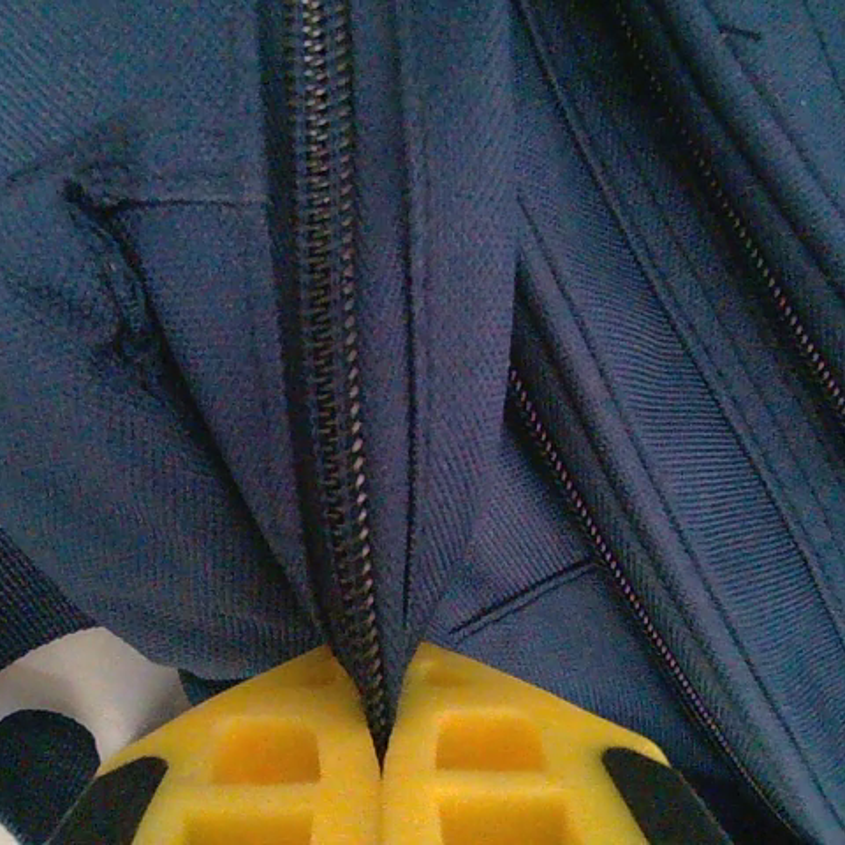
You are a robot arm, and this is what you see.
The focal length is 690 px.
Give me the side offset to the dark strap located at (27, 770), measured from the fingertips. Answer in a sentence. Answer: Measured left/right from the fingertips, the dark strap located at (27, 770) sits 5.8 centimeters left.
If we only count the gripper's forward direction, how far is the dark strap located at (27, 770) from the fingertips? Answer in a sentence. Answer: The approach depth from the fingertips to the dark strap located at (27, 770) is about 0.7 centimeters.
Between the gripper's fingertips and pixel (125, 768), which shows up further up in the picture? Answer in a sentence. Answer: The gripper's fingertips are further up in the picture.
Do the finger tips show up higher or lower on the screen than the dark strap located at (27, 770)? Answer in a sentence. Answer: In the camera image, the finger tips appear higher than the dark strap located at (27, 770).
